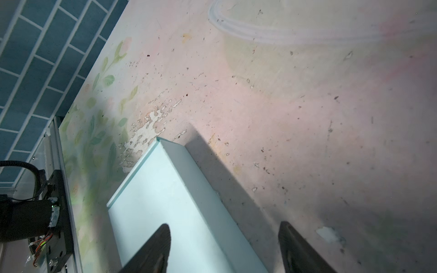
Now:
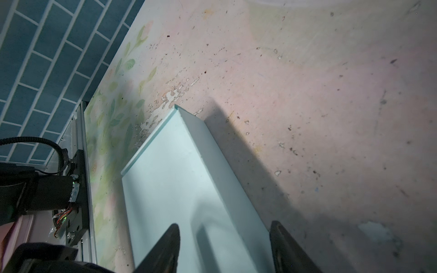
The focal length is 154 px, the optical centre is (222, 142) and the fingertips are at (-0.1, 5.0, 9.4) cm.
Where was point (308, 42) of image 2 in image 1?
[274, 75]
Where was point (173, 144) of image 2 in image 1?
[158, 175]
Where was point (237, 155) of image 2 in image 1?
[220, 174]
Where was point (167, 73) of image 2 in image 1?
[149, 93]
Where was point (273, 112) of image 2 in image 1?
[249, 136]
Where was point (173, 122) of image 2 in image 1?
[156, 154]
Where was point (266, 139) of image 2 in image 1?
[244, 160]
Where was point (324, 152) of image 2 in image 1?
[289, 171]
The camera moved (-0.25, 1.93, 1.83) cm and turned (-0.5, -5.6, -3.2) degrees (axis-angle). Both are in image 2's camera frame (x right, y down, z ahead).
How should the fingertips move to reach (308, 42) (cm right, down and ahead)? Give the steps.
Same point in image 1: (274, 75)
Lens distortion: small
With the camera's turn undone = (274, 75) rotated by (0.5, 5.6, 3.2) degrees = (296, 74)
Parallax in y = 74 − 42 = 32 px
Pixels from centre = 74 − 142 = -68 px
Depth = (focal length × move down − pixels from centre × move ahead) / parallax = (154 × 1.93 − (-68) × 1.83) / 32 = (297.22 − (-124.44)) / 32 = 421.66 / 32 = 13.2 cm
Right of the camera ≈ 7.4 cm
Down from the camera ≈ -8.1 cm
From the fingertips = (right, down, depth) − fingertips = (7.4, -8.1, 13.2) − (-0.1, 5.0, 9.4) = (7.5, -13.1, 3.8) cm
Would the fingertips close on that exact spot? no
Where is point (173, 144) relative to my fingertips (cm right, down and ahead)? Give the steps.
Same point in image 1: (158, 175)
Lens distortion: small, but non-square pixels can throw off triangulation
Depth by eye ≈ 14.1 cm
Right of the camera = (x − centre x) × depth / focal length = (173 − 222) × 14.1 / 154 = -4.5 cm
Down from the camera = (y − centre y) × depth / focal length = (144 − 142) × 14.1 / 154 = 0.2 cm
From the fingertips = (right, down, depth) − fingertips = (-4.5, 0.2, 14.1) − (-0.1, 5.0, 9.4) = (-4.4, -4.8, 4.7) cm
Would the fingertips close on that exact spot? no
